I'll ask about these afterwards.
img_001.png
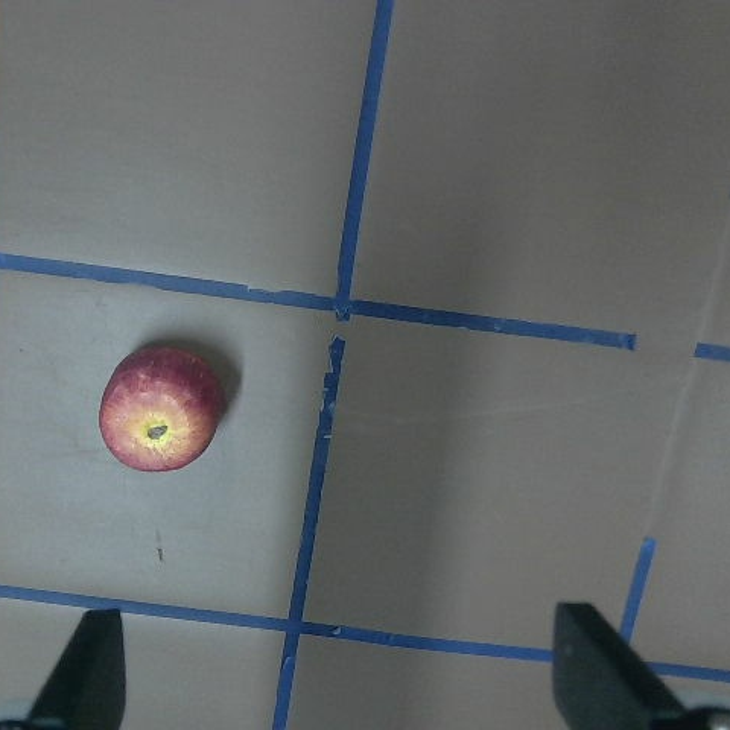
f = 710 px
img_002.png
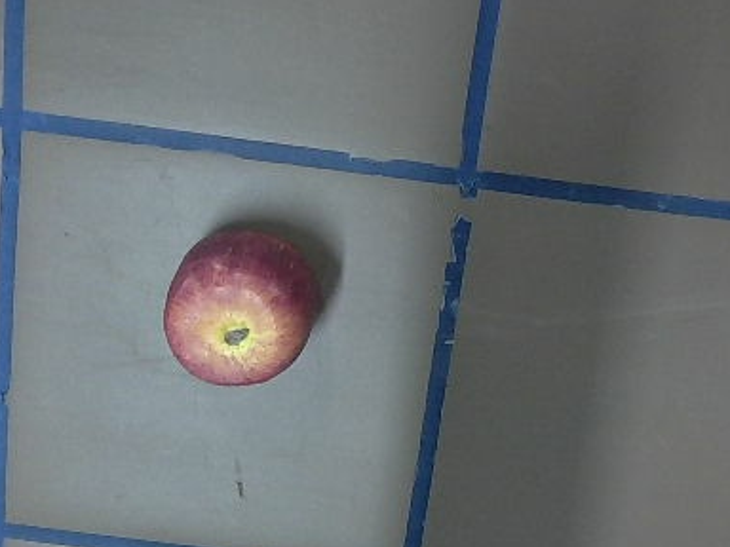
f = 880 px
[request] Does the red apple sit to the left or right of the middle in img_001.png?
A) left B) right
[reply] A) left
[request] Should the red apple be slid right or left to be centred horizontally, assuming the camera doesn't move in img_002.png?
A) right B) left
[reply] A) right
